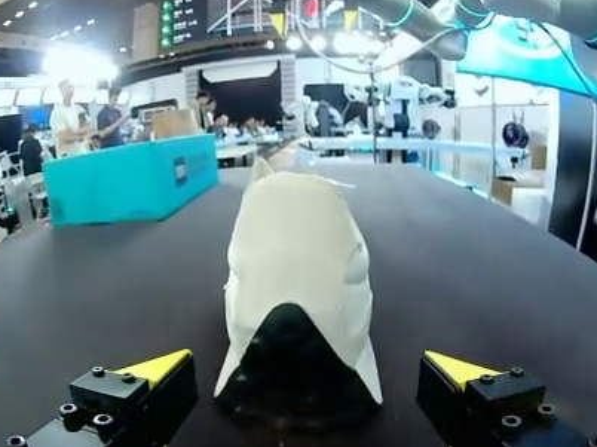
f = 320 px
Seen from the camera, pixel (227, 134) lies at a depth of 14.2 feet.
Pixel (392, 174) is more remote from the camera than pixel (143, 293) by 2.0 feet.
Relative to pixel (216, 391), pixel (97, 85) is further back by 15.8 feet.
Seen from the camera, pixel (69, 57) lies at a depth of 14.1 feet.
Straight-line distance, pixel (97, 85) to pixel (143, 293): 22.2 feet.
